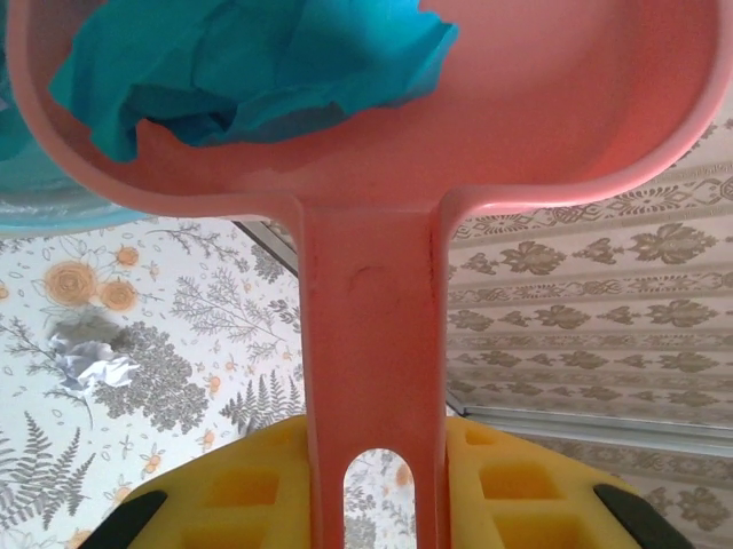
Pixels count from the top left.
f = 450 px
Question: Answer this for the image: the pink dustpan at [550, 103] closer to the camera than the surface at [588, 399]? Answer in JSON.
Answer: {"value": true}

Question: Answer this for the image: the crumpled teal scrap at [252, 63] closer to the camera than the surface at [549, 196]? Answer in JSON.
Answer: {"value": false}

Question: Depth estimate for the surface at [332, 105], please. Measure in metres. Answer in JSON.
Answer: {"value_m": 0.108}

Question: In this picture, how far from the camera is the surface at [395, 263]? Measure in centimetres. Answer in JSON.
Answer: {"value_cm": 7.6}

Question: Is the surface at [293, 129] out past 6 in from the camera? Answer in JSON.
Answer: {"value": false}

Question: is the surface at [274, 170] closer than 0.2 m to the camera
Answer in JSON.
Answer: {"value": true}

